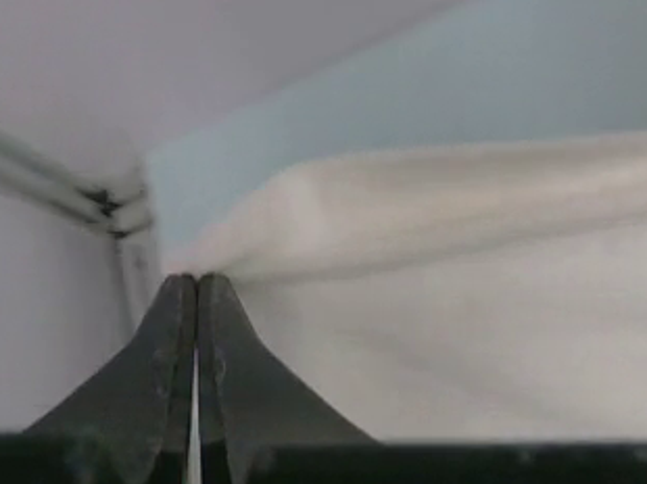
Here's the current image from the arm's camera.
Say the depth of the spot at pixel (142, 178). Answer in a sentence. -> I'd say 0.689 m.
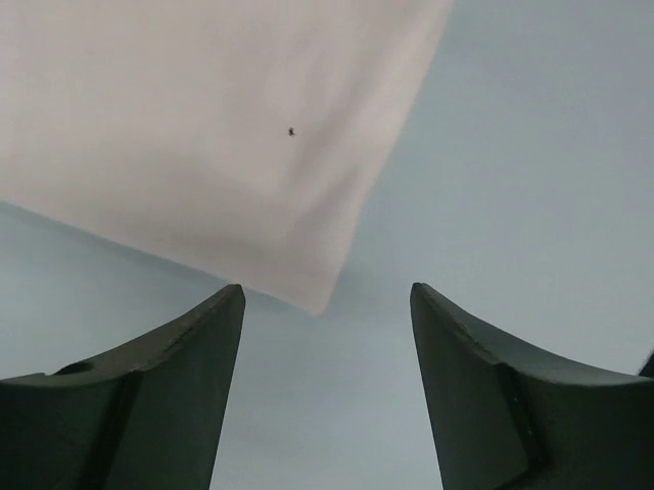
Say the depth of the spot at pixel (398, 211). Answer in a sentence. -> I'd say 0.190 m.
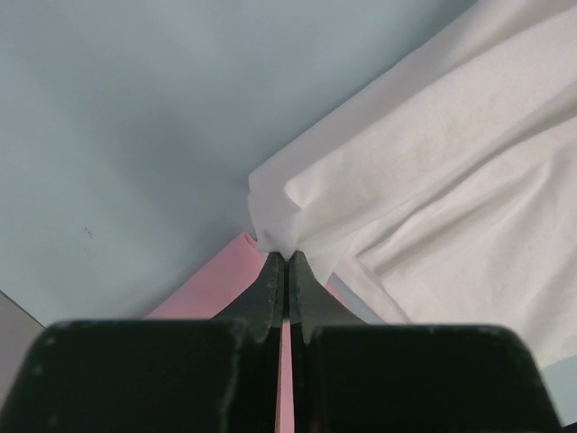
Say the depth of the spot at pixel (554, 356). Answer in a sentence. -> I'd say 0.204 m.
